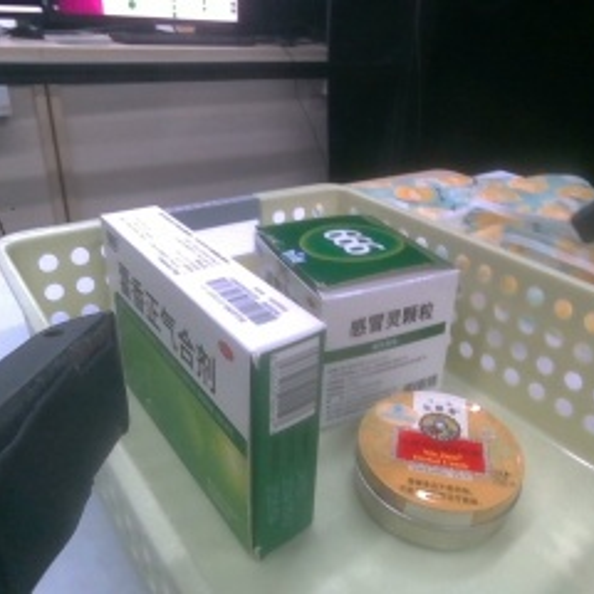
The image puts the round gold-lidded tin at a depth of 21cm.
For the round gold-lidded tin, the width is 7cm.
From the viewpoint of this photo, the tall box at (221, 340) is 18cm away.
